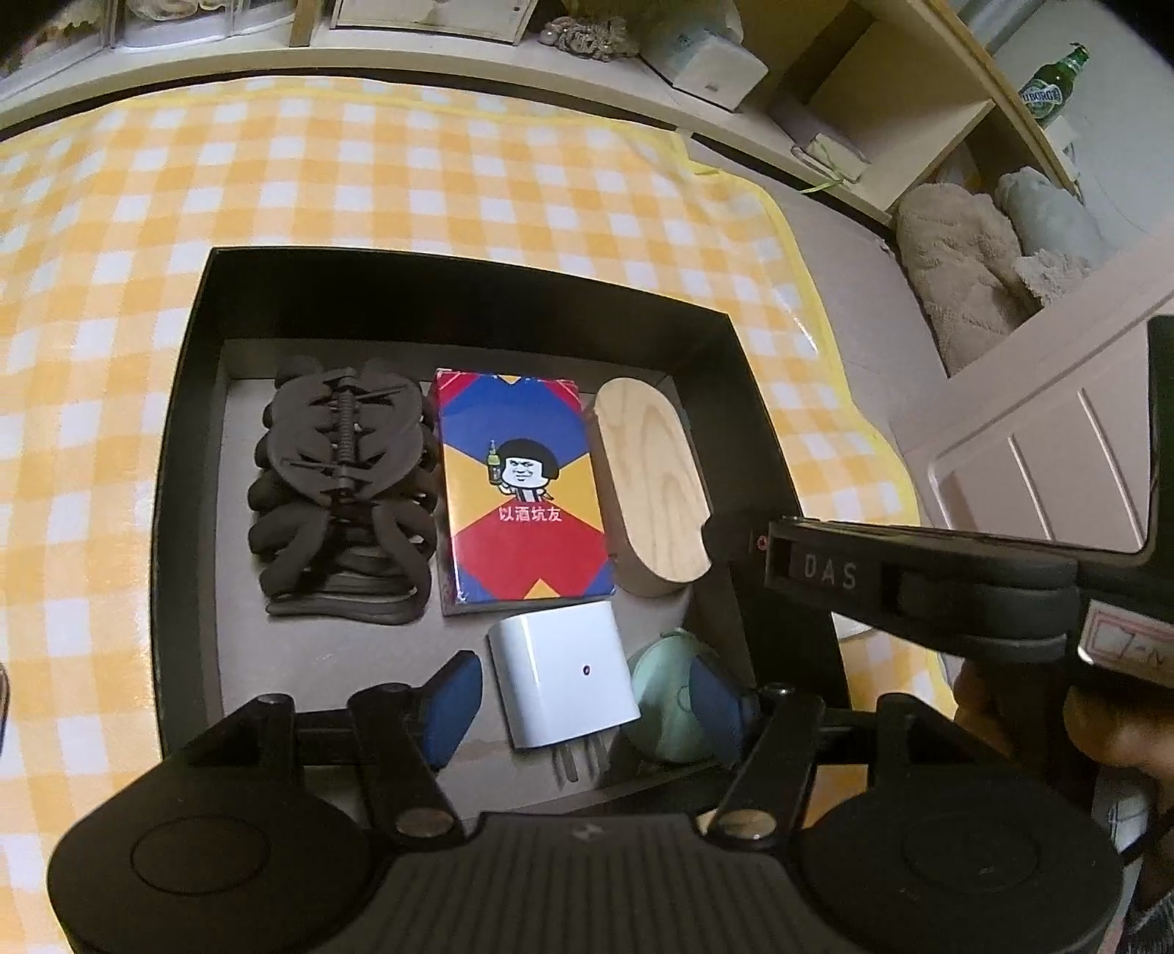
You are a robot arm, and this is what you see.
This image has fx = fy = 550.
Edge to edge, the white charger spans 43 mm.
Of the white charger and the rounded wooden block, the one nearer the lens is the white charger.
